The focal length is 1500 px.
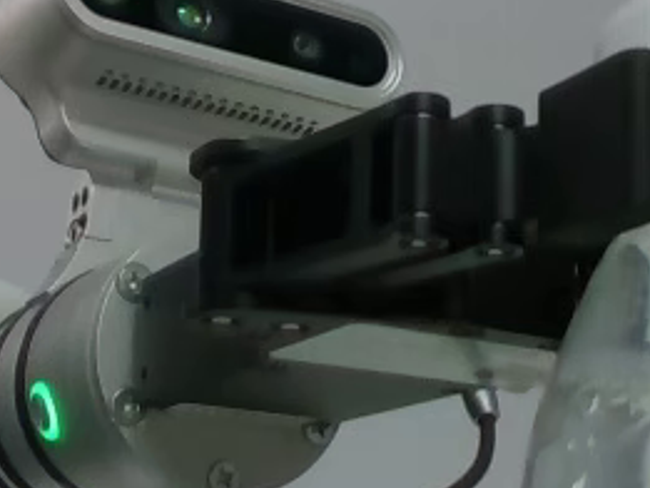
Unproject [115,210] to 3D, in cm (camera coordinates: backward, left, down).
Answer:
(-32.6, 4.5, -0.7)

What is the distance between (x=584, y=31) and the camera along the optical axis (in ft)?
2.337

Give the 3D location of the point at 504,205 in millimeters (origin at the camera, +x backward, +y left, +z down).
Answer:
(-175, -21, -4)

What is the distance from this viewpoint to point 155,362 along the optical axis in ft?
0.914

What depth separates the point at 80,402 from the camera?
0.932 feet

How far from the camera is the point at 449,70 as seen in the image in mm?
705

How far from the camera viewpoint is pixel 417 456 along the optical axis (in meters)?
0.724

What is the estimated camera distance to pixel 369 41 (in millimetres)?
331

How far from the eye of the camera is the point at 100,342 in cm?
27.8

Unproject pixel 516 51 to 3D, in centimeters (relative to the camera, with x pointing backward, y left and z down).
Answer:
(-70.9, -8.9, -9.0)

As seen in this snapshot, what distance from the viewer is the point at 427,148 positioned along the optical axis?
0.172 meters

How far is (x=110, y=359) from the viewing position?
278 millimetres
